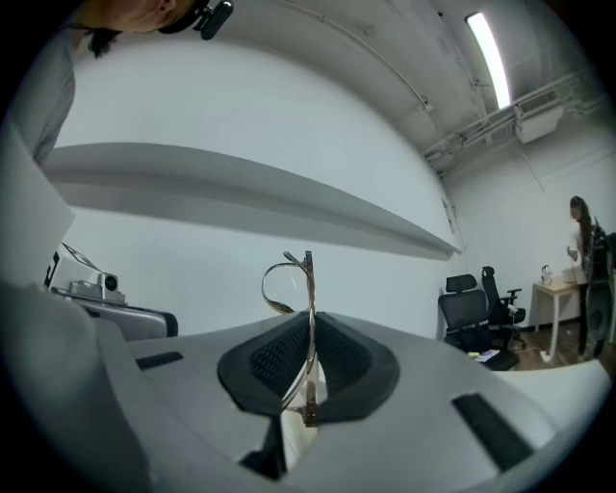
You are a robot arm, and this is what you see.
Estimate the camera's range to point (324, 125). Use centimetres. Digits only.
58
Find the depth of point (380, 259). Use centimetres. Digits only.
79
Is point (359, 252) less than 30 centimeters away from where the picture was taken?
No.
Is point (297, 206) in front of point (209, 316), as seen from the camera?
No.
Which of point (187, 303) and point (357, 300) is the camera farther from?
point (357, 300)
